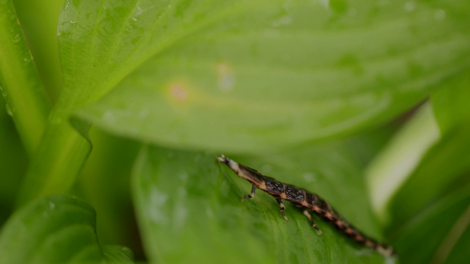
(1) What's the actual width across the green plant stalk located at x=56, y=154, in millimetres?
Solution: 5 mm.
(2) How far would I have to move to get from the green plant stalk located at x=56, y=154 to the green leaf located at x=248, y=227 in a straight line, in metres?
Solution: 0.025 m.
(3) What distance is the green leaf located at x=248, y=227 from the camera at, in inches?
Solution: 2.1 in.
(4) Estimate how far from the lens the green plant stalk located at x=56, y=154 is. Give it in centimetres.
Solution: 6.3 cm.
